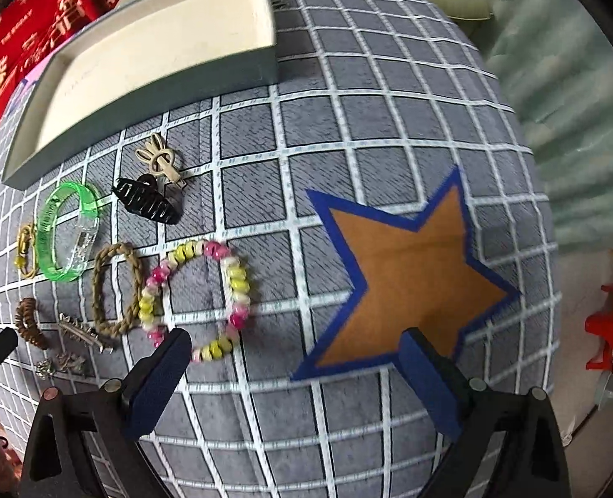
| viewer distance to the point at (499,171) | 5.9 inches |
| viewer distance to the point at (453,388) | 2.6 inches |
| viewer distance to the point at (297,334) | 5.2 inches |
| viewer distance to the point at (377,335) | 5.2 inches |
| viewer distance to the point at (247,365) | 5.0 inches |
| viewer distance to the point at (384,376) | 5.1 inches |
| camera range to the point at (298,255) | 5.4 inches |
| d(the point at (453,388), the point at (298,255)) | 3.9 inches |
